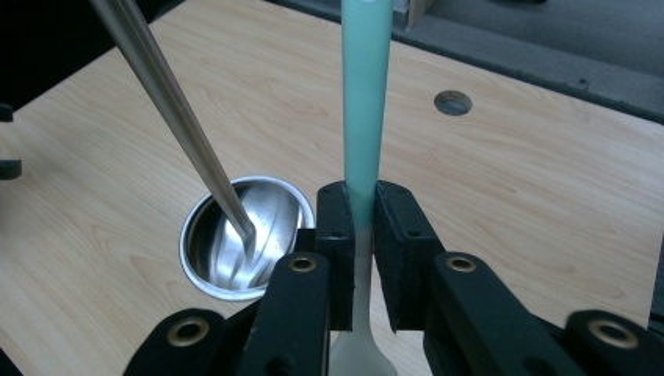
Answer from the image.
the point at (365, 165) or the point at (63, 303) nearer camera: the point at (365, 165)
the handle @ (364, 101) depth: 0.081 m
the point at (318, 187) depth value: 0.396 m
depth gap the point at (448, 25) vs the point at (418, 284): 1.509 m
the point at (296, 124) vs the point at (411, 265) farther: the point at (296, 124)
